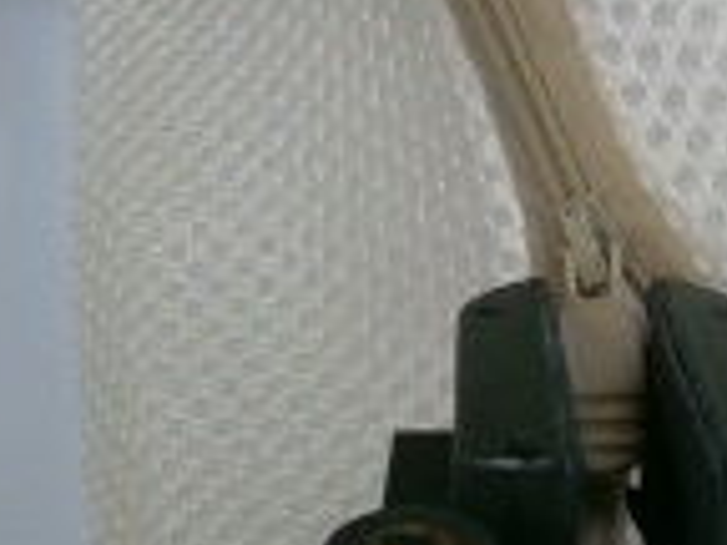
[request] Tell me the distance from the viewpoint to the spot at (199, 315).
[reply] 0.140 meters
[request] Quick check: how far is the spot at (7, 73) from the spot at (42, 532)?
[reply] 0.068 meters
[request] Depth of the spot at (7, 73) from the viewer?
[reply] 0.170 meters
[request] So how far away from us is the spot at (174, 209) in this picture?
[reply] 0.152 meters
[request] Depth reading at the spot at (159, 497)?
[reply] 0.137 meters
[request] Farther one, the spot at (42, 532) or the spot at (401, 537)?
[reply] the spot at (42, 532)
